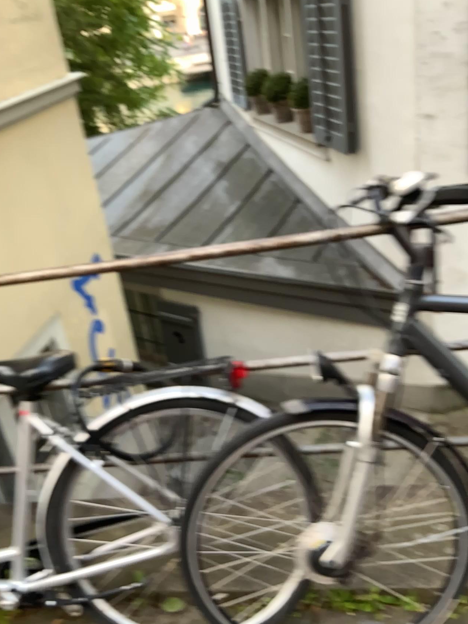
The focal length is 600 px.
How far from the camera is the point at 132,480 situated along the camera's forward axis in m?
1.60

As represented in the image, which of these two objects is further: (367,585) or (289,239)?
(367,585)

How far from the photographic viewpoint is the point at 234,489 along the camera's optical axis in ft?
6.56

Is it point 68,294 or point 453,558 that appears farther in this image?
point 68,294

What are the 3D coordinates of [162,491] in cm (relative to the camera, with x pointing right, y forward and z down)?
(-20, 164, 50)

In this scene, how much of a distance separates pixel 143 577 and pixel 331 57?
153 inches

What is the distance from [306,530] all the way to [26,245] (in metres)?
2.37

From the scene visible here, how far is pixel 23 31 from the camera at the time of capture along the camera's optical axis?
326cm

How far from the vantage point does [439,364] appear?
1.31m

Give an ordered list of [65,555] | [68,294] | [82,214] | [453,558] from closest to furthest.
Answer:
[453,558], [65,555], [68,294], [82,214]

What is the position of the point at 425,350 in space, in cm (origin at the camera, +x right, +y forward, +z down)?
(42, 130, 8)

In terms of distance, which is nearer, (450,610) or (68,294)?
(450,610)

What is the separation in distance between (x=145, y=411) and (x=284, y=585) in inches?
23.2

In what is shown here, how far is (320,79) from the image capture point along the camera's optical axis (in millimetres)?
4585

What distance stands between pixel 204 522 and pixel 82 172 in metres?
2.79

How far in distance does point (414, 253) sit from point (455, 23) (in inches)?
118

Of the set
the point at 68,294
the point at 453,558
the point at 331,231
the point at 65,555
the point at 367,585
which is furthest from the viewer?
the point at 68,294

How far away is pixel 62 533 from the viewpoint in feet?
5.02

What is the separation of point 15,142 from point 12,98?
0.22 m

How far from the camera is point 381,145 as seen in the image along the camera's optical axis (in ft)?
13.9

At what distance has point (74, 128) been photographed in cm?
380

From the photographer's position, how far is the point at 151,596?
5.74 ft

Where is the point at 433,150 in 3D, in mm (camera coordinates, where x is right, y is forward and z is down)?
(1284, 3865, -1033)
